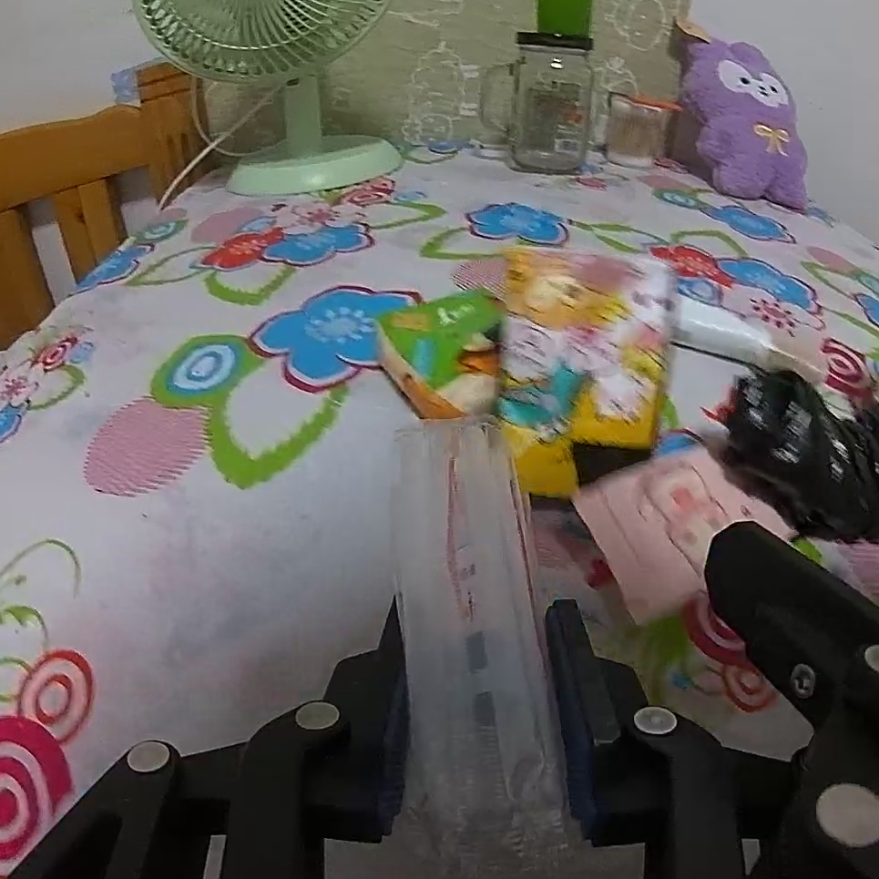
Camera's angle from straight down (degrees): 48
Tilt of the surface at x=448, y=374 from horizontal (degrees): 7
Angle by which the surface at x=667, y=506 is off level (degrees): 27
